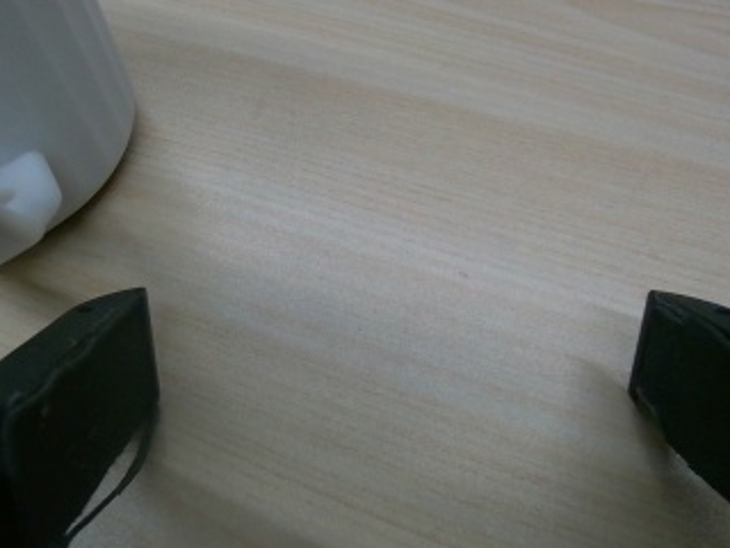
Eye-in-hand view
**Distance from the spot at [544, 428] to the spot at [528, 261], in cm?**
roughly 3.8 centimeters

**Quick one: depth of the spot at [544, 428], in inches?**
roughly 3.8 inches

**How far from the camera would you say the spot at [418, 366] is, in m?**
roughly 0.103 meters

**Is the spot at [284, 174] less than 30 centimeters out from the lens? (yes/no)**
yes

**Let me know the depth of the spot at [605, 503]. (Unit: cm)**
roughly 9.1 centimeters

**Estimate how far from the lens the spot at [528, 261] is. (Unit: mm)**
roughly 116 millimeters

